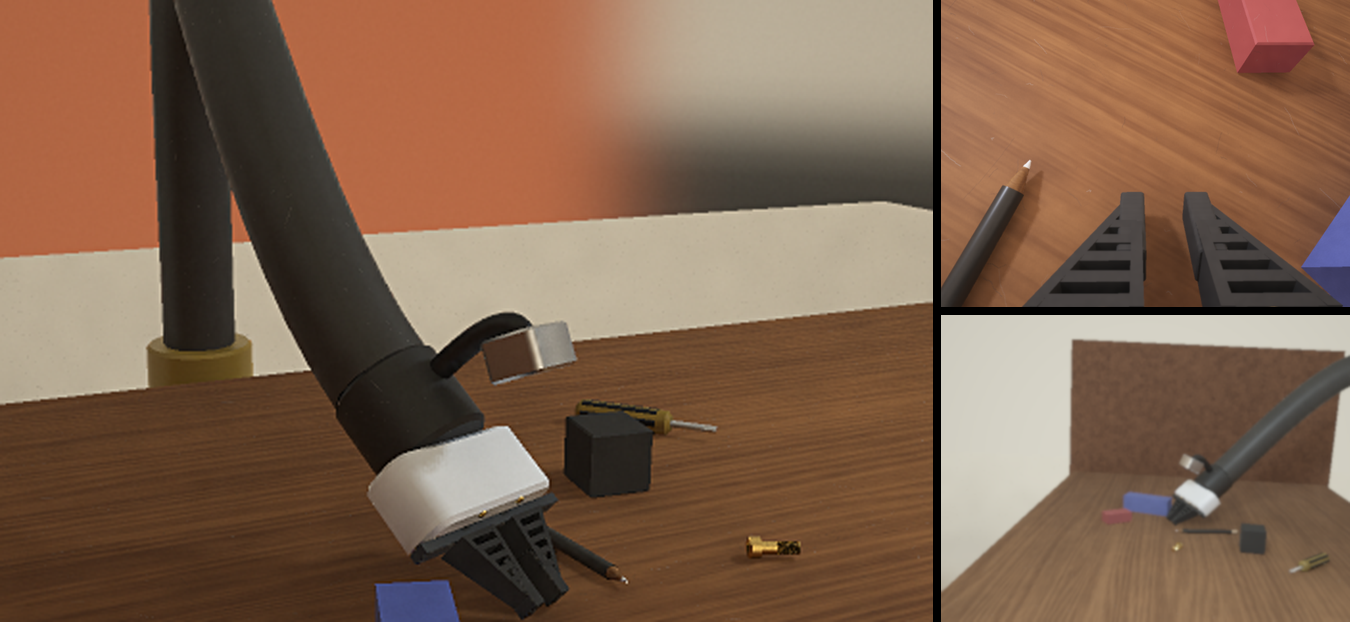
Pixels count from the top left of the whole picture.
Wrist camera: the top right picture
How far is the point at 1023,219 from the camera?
0.362ft

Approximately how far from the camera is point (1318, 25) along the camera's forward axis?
0.17 metres

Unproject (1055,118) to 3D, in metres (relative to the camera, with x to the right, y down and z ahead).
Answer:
(-0.040, -0.016, 0.127)

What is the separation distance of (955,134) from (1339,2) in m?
0.22

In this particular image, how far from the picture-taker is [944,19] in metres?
0.14

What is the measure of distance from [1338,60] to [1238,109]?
0.229 feet

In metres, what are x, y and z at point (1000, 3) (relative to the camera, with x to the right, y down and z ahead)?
(-0.076, -0.079, 0.148)

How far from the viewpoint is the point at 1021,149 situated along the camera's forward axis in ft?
0.40

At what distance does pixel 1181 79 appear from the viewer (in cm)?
14.3

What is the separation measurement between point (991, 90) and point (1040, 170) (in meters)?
0.05

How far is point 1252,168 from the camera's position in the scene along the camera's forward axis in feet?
0.43

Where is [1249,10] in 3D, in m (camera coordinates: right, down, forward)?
(0.049, -0.067, 0.135)

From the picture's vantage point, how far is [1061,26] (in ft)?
0.48

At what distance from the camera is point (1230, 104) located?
141 millimetres

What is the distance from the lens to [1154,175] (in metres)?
0.12

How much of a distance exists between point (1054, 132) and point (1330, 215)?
4.83 inches
